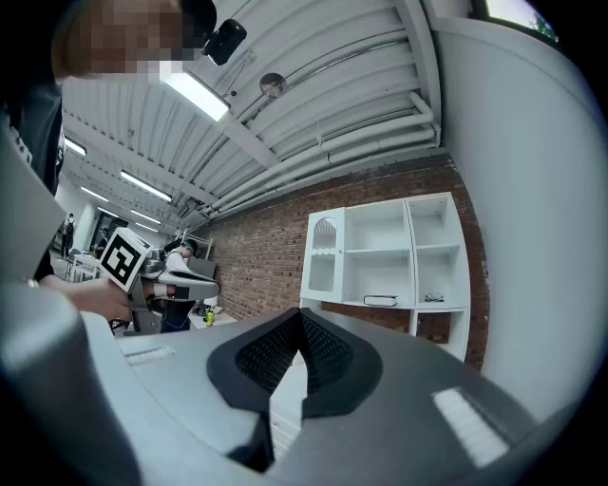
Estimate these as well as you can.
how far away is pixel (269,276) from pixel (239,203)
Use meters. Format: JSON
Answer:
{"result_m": 1.40}
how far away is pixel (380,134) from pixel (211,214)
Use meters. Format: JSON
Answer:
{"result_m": 3.25}
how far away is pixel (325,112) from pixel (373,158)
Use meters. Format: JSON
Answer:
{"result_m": 0.66}
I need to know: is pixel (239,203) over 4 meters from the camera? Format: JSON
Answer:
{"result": false}
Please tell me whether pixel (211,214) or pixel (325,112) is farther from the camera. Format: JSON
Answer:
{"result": "pixel (211,214)"}
